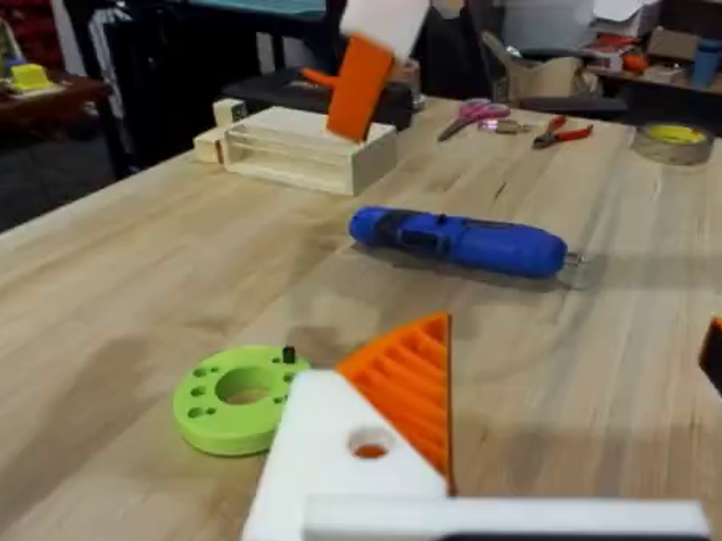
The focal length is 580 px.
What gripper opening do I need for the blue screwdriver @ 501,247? about 0.042 m
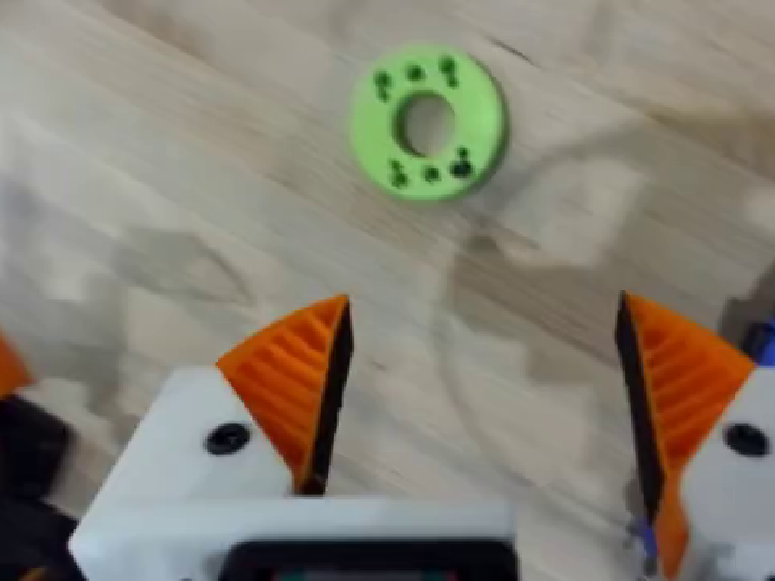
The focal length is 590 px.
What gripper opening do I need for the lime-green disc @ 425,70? about 0.090 m
